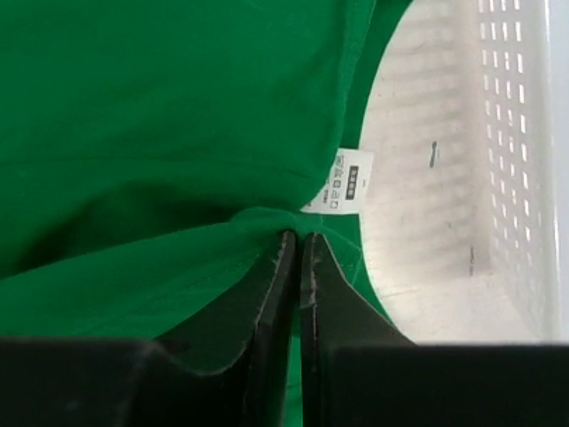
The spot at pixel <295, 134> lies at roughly 22.7 centimetres from the camera.
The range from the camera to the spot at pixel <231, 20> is 21.4 centimetres.
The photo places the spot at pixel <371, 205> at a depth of 25.2 centimetres.
